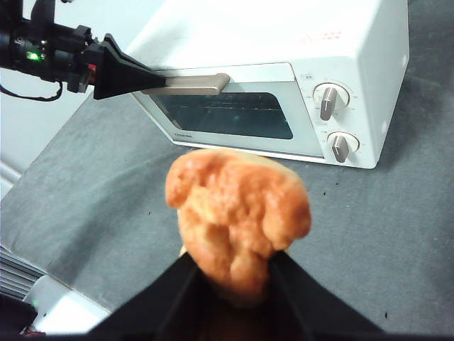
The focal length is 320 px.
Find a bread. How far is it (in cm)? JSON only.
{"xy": [242, 204], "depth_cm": 9.1}
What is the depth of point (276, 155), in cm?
47.9
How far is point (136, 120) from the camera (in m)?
0.761
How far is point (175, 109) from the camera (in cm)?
50.8
